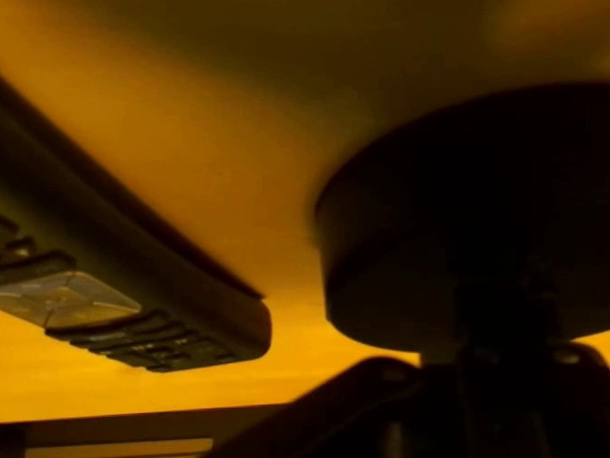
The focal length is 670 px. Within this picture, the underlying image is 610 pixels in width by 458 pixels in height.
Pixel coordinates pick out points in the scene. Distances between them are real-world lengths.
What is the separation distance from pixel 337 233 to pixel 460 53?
57mm

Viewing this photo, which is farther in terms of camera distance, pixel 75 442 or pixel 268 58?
pixel 75 442

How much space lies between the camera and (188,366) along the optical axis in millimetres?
251

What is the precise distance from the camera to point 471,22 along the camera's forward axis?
0.13 metres

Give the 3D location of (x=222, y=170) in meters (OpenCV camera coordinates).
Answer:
(-0.020, -0.015, 0.172)

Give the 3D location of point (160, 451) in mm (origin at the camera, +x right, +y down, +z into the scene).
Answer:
(-482, 745, 2257)

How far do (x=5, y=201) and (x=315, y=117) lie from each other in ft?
0.22

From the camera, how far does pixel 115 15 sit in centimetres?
12.4

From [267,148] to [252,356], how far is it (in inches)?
4.18

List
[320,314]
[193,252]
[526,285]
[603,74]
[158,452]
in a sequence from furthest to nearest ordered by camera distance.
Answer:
1. [158,452]
2. [320,314]
3. [193,252]
4. [526,285]
5. [603,74]

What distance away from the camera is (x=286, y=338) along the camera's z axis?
0.31 meters

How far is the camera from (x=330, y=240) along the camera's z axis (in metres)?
0.18

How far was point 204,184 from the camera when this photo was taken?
179mm

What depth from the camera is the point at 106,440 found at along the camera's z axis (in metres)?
2.27

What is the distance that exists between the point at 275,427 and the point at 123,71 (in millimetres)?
77

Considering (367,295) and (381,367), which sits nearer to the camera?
(381,367)

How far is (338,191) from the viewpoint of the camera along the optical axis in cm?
17.3

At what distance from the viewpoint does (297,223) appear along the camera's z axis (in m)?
0.20

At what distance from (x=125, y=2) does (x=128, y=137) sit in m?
0.04

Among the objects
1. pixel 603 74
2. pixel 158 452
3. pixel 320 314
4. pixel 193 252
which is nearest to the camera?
pixel 603 74

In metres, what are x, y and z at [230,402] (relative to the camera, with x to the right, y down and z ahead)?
(-0.048, 0.112, 0.431)

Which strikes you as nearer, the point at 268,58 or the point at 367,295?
the point at 268,58

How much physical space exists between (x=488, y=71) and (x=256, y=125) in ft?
0.17
